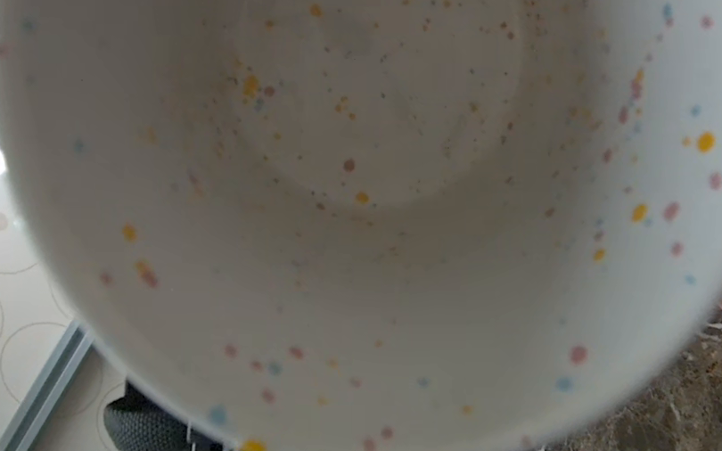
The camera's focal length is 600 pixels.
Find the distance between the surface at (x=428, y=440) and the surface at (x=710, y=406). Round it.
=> That's roughly 0.44 m.
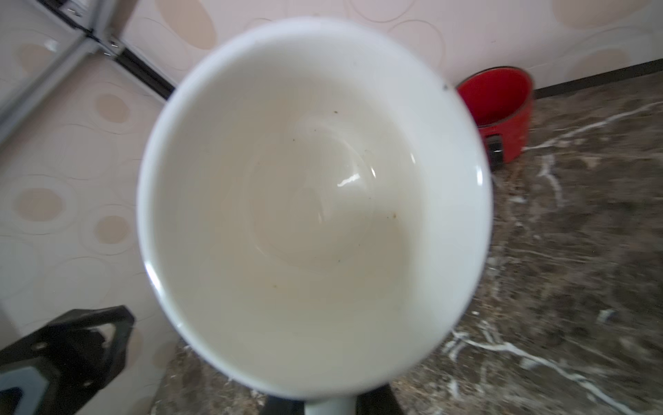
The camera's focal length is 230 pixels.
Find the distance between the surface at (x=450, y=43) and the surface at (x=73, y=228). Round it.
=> That's roughly 0.75 m.
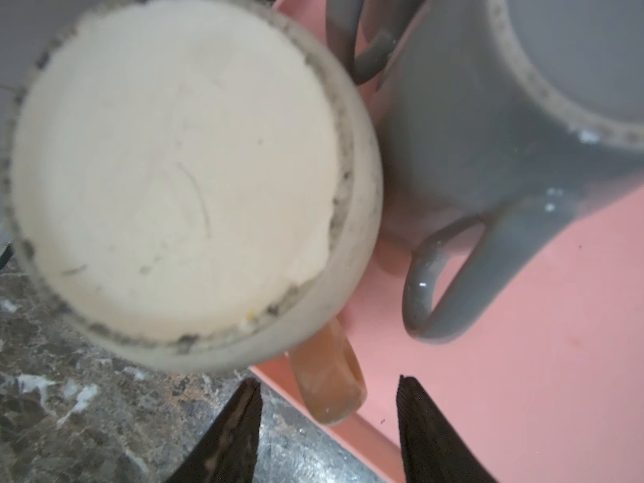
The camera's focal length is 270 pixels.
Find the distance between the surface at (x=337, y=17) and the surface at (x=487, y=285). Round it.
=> That's roughly 0.09 m.
